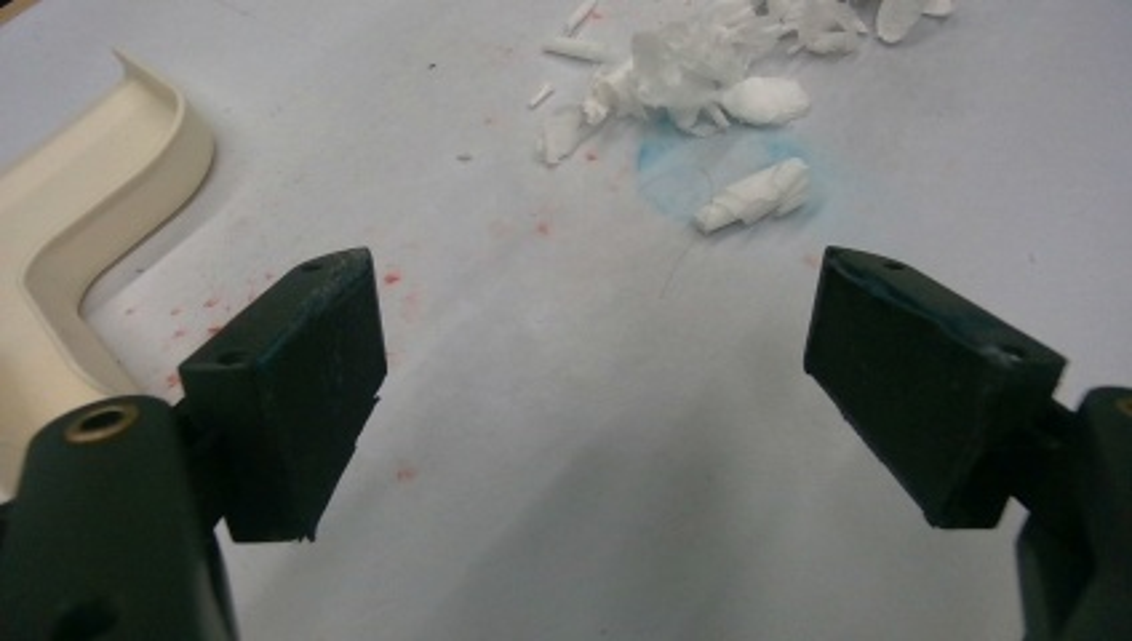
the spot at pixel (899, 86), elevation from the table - 0 centimetres
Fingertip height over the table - 3 centimetres
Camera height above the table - 12 centimetres
